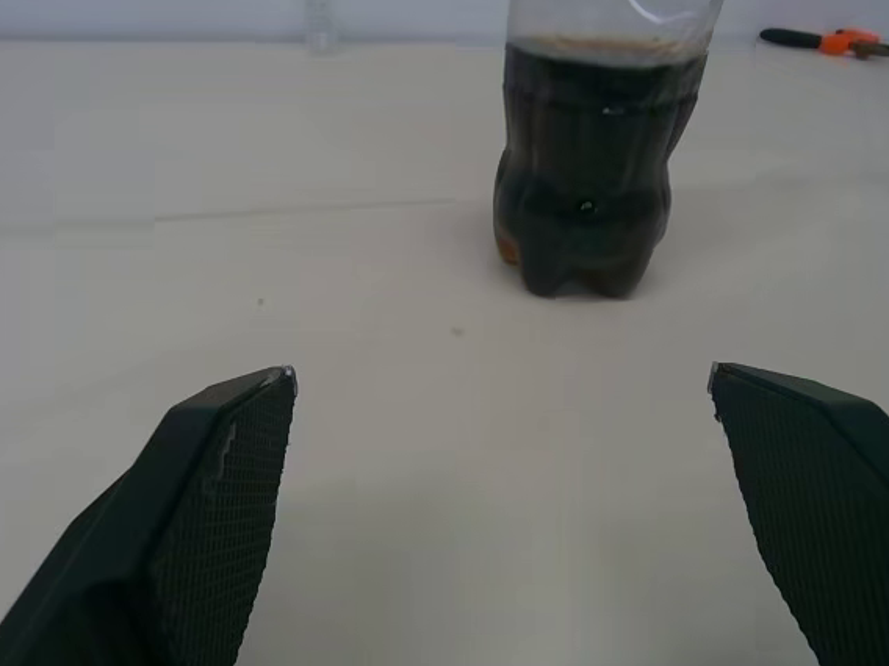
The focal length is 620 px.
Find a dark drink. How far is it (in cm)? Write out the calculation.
Position in the image: (586, 185)
Edges: (506, 112), (684, 127)
Size in pixels = √((684 - 506)² + (127 - 112)²) = 179 px
True size ≈ 5.8 cm
Depth = focal length × true size / size in pixels = 620 × 5.8 / 179 = 20.1 cm
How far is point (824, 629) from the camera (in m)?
0.072
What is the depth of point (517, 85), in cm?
19.5
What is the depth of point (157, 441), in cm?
6.9
